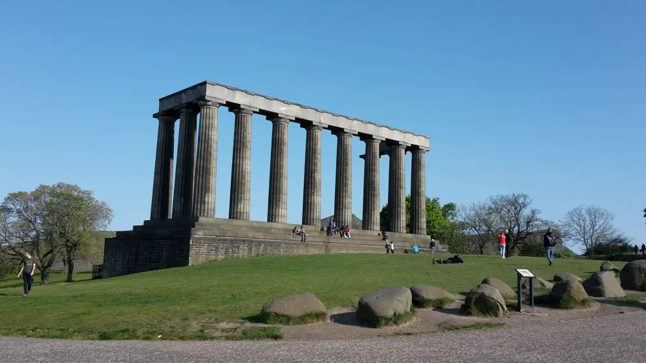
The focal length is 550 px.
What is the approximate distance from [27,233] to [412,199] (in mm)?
48598

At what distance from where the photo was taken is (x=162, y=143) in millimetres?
52812

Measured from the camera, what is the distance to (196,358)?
11.7 m

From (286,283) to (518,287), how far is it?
1117 centimetres

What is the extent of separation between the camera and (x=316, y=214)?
52.7 meters

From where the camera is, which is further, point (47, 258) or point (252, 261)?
point (47, 258)

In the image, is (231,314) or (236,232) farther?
(236,232)

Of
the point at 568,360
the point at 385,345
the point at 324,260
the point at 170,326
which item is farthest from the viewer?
the point at 324,260

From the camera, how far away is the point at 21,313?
64.4 ft

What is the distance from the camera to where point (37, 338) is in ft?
50.3

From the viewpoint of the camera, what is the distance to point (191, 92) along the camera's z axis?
48.9m

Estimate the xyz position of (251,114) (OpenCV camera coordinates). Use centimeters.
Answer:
(-650, -612, 4959)

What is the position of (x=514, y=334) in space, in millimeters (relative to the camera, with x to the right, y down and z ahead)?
(4997, 4009, 14305)

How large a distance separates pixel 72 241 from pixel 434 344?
65128 millimetres

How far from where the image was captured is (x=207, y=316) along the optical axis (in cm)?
1750

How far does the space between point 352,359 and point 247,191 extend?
37.0m

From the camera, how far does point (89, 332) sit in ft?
51.7

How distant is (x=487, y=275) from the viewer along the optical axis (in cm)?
2677

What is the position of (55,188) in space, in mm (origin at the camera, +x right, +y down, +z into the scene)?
(-34045, 863, 69688)

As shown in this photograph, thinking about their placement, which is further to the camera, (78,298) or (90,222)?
(90,222)

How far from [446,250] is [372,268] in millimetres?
30757

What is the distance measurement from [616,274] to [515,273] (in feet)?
15.0

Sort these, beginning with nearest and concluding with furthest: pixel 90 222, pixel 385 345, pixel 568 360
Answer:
pixel 568 360 < pixel 385 345 < pixel 90 222
